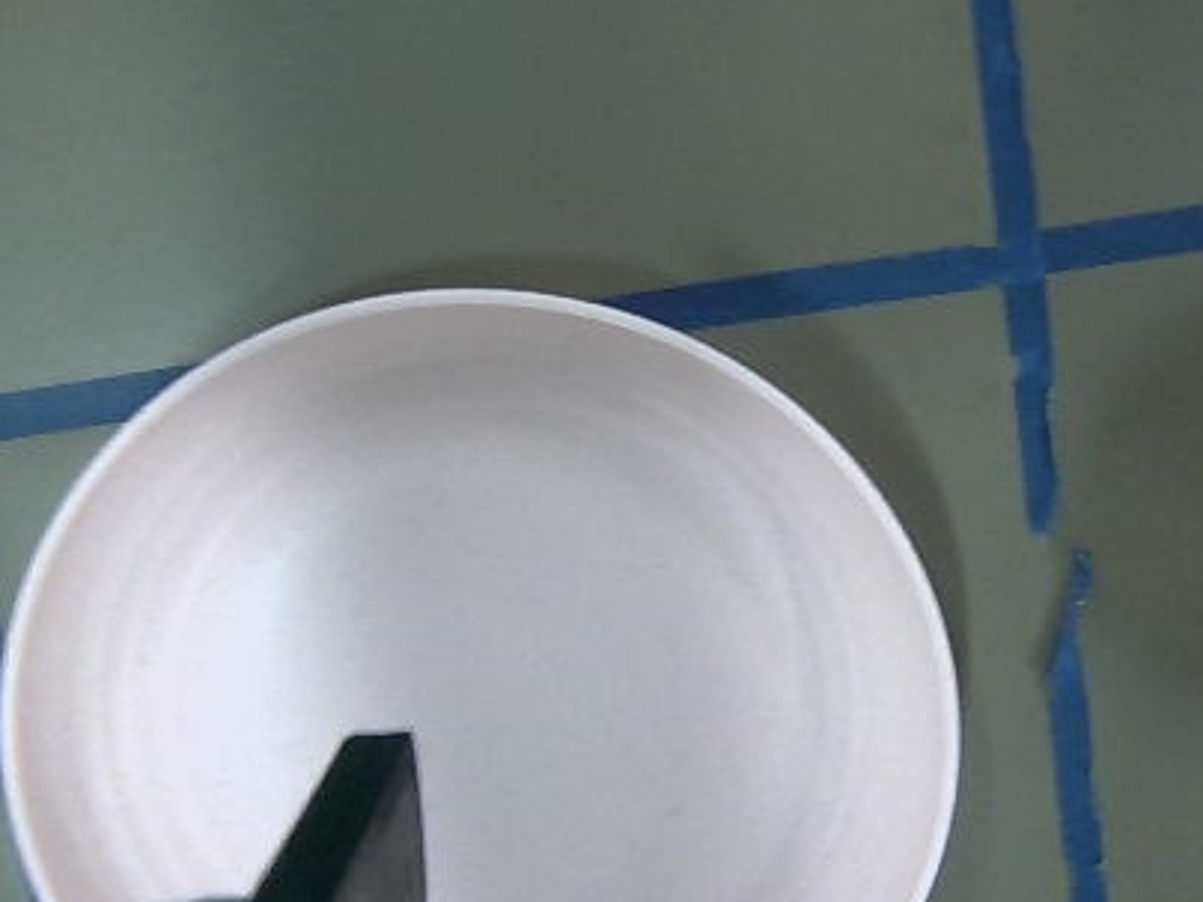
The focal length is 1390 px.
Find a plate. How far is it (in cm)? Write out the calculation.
Pixel: (510, 525)
Edges: (67, 500), (923, 897)
Size in the image = √((923 − 67)² + (897 − 500)²) = 944 px
Real size ≈ 19.7 cm
Distance from the camera = focal length × real size ÷ size in the image = 1390 × 19.7 ÷ 944 = 29.0 cm
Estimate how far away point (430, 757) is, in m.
0.32
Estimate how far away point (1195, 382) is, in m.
0.32
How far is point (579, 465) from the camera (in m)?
0.30
